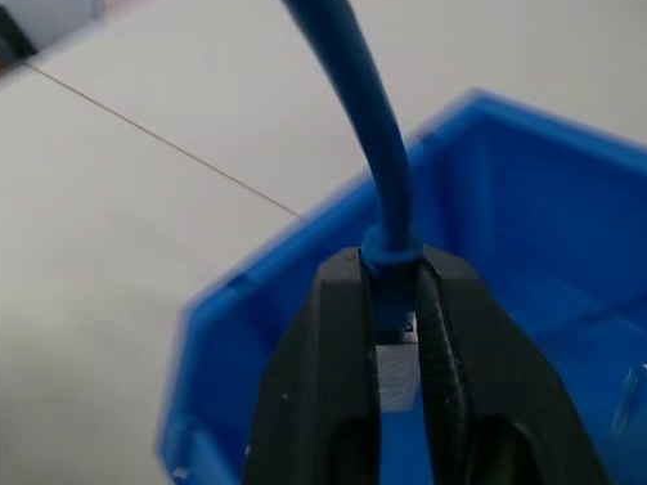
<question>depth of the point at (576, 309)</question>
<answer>Approximately 0.197 m.</answer>
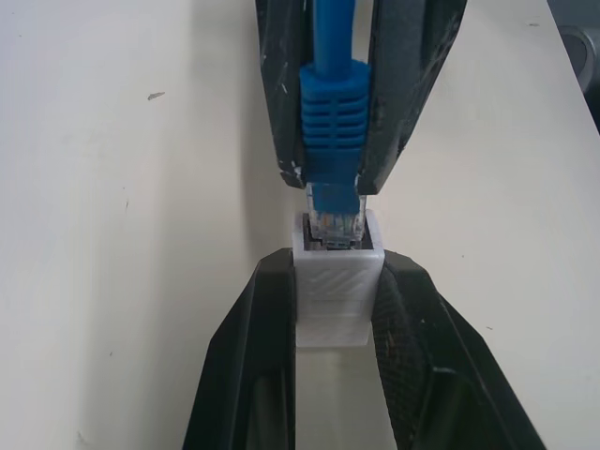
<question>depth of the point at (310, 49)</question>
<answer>Approximately 0.062 m.</answer>
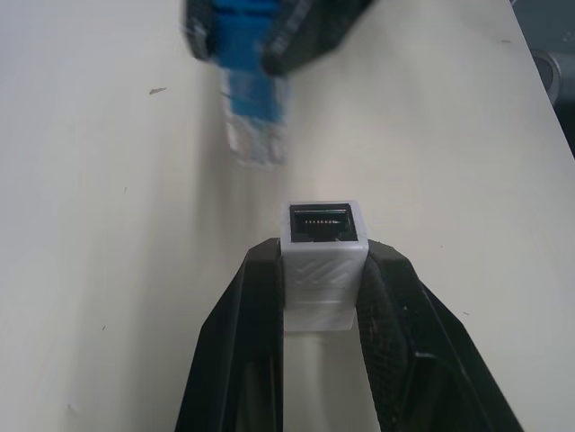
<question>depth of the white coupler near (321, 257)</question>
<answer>Approximately 0.082 m.</answer>
